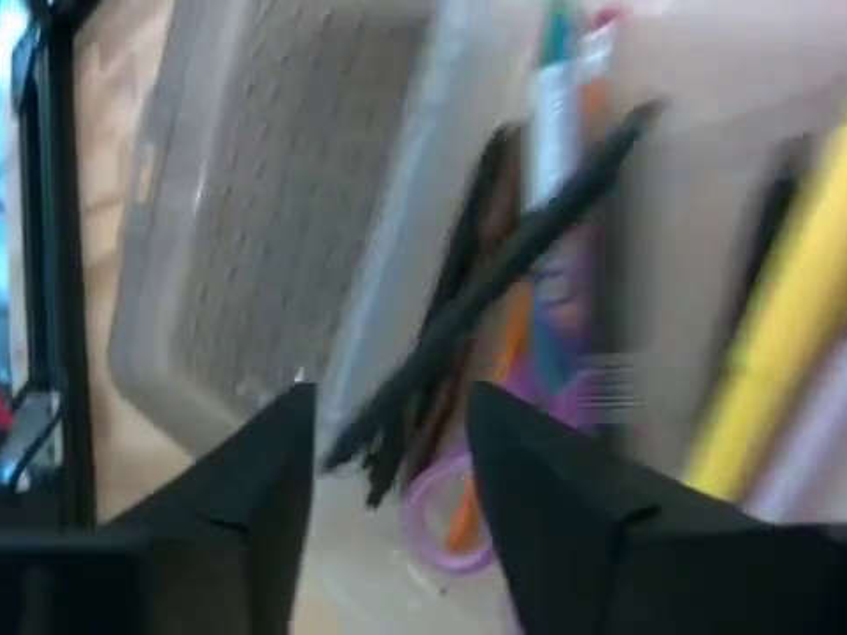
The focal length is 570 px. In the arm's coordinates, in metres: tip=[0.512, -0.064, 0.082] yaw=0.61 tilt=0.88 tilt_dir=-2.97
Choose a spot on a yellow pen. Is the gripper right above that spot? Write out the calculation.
Yellow pen: pixel (839, 239)
Going straight down, the gripper lands at: (598, 379)
Offset right in the picture ~ 0.053 m
Offset up in the picture ~ 0.036 m
Picture right, in the arm's axes = (cos(yaw), sin(yaw)) = (cos(0.61), sin(0.61)) = (0.820, 0.573)
Picture up, in the arm's axes = (-sin(yaw), cos(yaw)) = (-0.573, 0.820)
Move = offset right * picture right + offset up * picture up = 0.053 * (0.820, 0.573) + 0.036 * (-0.573, 0.820) = (0.023, 0.060) m
New position = tip + move = (0.512, -0.064) + (0.023, 0.060) = (0.535, -0.004) m
Distance to move = sqrt(0.023**2 + 0.060**2) = 0.064 m
Lined up (within 0.02 m)? 0.064 >= 0.02, so no
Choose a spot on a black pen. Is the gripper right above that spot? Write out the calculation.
Black pen: pixel (546, 226)
Going straight down, the gripper lands at: (598, 379)
Offset right in the picture ~ -0.015 m
Offset up in the picture ~ 0.045 m
Picture right, in the arm's axes = (cos(yaw), sin(yaw)) = (cos(0.61), sin(0.61)) = (0.820, 0.573)
Picture up, in the arm's axes = (-sin(yaw), cos(yaw)) = (-0.573, 0.820)
Move = offset right * picture right + offset up * picture up = -0.015 * (0.820, 0.573) + 0.045 * (-0.573, 0.820) = (-0.038, 0.028) m
New position = tip + move = (0.512, -0.064) + (-0.038, 0.028) = (0.474, -0.036) m
Distance to move = sqrt((-0.038)**2 + 0.028**2) = 0.047 m
Lined up (within 0.02 m)? 0.047 >= 0.02, so no
